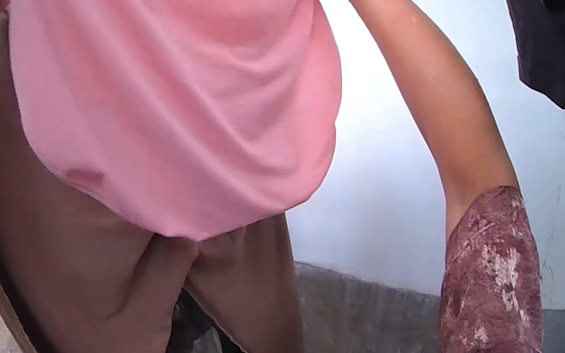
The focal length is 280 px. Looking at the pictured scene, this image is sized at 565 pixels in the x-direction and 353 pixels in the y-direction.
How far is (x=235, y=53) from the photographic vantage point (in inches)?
9.09

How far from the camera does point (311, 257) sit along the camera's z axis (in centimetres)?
86.2

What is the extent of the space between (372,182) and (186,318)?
2.601ft

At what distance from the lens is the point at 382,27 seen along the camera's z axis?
227mm

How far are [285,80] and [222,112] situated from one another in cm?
9.0

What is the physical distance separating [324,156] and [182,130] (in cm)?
17.0

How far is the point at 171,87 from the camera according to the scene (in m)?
0.19

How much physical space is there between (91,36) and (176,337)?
3.471 feet

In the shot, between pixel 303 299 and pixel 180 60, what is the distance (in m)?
0.91

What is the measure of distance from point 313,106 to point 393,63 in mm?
109

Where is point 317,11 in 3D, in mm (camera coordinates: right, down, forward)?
(55, -204, 313)

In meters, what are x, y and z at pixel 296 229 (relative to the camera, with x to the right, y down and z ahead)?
(0.048, 0.161, 0.870)

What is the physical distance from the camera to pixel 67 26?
4.73 inches

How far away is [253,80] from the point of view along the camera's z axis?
0.25 metres

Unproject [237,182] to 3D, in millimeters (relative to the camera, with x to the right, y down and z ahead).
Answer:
(-39, 5, 248)

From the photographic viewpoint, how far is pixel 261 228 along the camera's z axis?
0.49 metres

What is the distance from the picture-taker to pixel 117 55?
0.499 ft

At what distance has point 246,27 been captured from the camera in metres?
0.23
